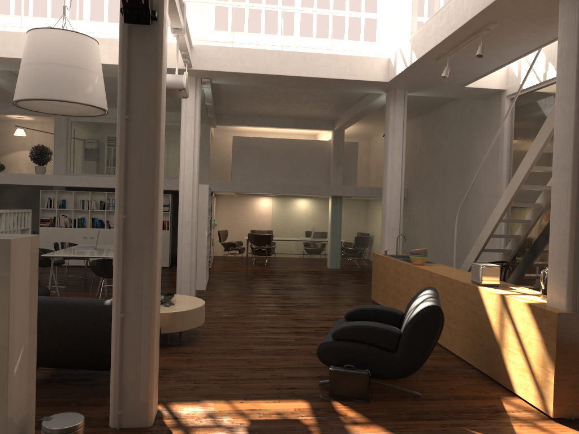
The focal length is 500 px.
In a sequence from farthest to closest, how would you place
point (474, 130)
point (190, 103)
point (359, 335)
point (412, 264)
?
point (474, 130) > point (190, 103) > point (412, 264) > point (359, 335)

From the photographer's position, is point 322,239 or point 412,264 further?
point 322,239

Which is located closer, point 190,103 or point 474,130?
point 190,103

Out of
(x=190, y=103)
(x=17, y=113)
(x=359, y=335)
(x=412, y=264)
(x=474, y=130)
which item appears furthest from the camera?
(x=17, y=113)

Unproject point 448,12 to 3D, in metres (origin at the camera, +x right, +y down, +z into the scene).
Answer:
(2.51, -3.24, 7.95)

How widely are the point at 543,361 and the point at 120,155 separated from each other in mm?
5008

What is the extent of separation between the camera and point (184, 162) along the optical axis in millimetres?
11107

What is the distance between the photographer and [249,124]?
57.7ft

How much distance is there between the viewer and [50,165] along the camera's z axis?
20.6 m

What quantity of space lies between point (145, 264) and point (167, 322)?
2.91 meters

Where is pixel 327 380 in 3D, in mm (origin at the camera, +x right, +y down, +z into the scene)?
(466, 2029, 6216)

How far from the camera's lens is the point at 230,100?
14975 mm

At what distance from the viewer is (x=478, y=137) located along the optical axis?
12.6m

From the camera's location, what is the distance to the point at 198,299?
28.1 ft

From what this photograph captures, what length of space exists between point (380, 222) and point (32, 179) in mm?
11593

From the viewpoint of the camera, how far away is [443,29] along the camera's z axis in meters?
8.10

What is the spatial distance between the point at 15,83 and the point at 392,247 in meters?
10.3

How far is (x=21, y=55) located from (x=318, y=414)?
900cm

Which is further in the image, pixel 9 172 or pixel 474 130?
pixel 9 172

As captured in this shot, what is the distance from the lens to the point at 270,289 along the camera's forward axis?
13.3 metres

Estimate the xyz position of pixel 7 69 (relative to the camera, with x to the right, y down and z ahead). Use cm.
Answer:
(-616, -321, 1094)

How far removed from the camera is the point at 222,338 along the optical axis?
8.25m

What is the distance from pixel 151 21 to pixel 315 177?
14.0 metres
